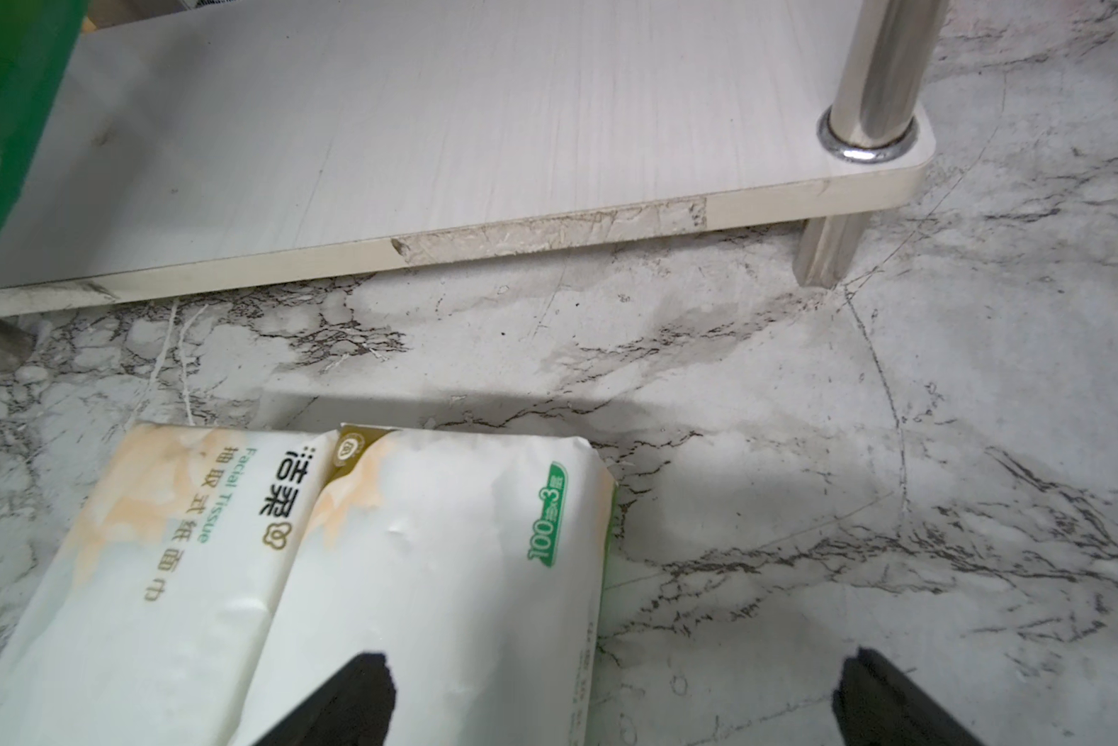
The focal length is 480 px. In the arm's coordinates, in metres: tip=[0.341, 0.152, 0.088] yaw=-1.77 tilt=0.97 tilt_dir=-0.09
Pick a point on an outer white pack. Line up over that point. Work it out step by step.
Outer white pack: pixel (450, 557)
Where the gripper would land: (651, 687)
Error right in the picture ~ -0.051 m
Error up in the picture ~ 0.030 m
Picture right, in the arm's axes = (cos(yaw), sin(yaw)) = (cos(-1.77), sin(-1.77)) = (-0.198, -0.980)
Picture up, in the arm's axes = (-sin(yaw), cos(yaw)) = (0.980, -0.198)
Move = error right * picture right + error up * picture up = -0.051 * (-0.198, -0.980) + 0.030 * (0.980, -0.198) = (0.039, 0.044) m
Target = tip + move = (0.341, 0.152) + (0.039, 0.044) = (0.380, 0.196) m
Length of the move = sqrt(0.039**2 + 0.044**2) = 0.059 m
Lined up to begin with (within 0.02 m)? 0.059 >= 0.02, so no
